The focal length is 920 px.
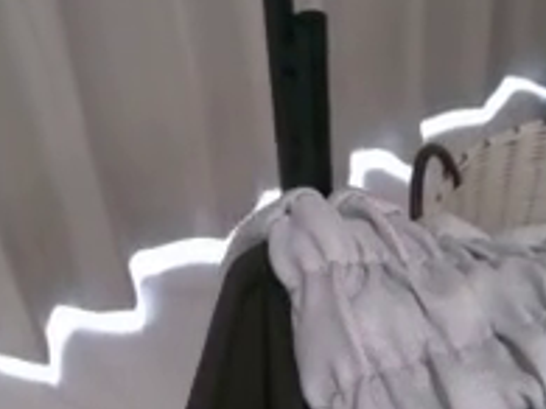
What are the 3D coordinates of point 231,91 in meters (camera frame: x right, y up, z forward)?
(-0.067, 0.181, 1.510)

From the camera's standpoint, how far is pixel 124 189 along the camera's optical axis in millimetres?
1458

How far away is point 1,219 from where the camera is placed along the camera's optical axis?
51.81 inches

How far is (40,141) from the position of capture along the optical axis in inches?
51.82

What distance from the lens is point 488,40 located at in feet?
5.912

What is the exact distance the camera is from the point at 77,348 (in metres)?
1.462

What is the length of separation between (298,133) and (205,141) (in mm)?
817

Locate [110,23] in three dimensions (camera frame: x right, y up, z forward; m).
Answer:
(-0.230, 0.254, 1.316)

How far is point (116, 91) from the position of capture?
1370 mm

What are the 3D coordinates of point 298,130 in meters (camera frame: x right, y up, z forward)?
(0.020, 0.054, 0.702)

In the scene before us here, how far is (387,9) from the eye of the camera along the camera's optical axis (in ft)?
5.224

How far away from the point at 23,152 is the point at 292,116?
717 mm

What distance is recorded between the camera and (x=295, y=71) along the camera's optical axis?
2.213ft

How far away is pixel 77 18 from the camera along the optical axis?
1274mm
